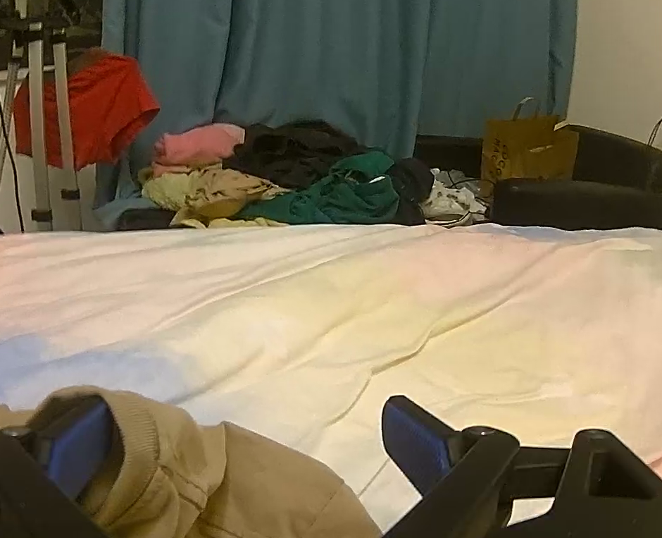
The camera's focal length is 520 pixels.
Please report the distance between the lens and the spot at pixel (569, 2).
about 163.9 cm

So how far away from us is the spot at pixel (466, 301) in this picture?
about 53.2 cm

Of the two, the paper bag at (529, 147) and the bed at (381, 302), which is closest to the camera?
the bed

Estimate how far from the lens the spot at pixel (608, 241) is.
about 68.8 cm

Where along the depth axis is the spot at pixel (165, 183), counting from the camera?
about 128.5 cm

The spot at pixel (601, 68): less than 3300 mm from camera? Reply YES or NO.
YES

